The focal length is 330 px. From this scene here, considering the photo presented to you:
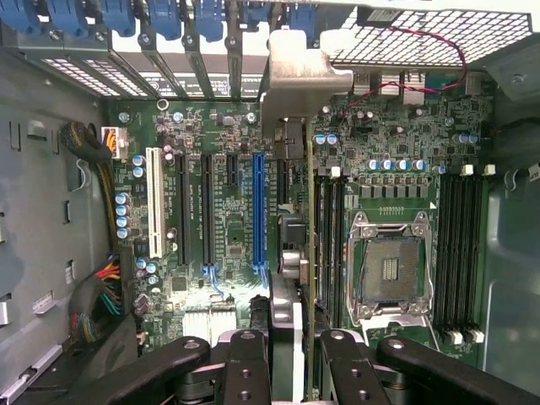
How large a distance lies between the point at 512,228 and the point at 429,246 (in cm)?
6.6

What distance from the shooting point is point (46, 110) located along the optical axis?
0.19 meters

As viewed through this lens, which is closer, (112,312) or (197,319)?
(112,312)

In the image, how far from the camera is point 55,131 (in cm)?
19.5

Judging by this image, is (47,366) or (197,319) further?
(197,319)

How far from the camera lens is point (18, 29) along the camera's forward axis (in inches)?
5.62

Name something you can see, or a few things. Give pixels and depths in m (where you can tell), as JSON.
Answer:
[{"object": "CPU socket", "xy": [392, 266], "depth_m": 0.291}, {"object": "gpu", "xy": [291, 240]}, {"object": "motherboard", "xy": [229, 151], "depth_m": 0.270}]

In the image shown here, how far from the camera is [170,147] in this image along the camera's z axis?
256 mm

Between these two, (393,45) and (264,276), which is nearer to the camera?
(393,45)

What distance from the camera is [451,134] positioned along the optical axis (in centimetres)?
28.6

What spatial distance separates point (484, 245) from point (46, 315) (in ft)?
1.12

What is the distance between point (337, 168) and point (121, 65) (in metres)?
0.16

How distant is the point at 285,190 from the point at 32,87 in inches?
6.94

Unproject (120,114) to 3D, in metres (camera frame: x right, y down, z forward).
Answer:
(-0.117, -0.072, 0.258)

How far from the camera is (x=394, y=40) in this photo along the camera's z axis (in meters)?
0.19

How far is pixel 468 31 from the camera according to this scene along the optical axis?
162mm

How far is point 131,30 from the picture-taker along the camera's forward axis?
14.8 cm

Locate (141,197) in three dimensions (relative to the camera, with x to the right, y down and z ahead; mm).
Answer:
(-102, -7, 265)
